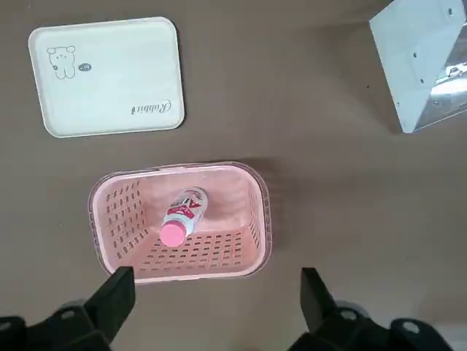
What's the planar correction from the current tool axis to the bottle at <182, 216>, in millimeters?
Left: 83 millimeters / down: 48 millimeters

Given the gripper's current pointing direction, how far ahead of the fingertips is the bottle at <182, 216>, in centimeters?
30.4 centimeters

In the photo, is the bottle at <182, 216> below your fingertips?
No

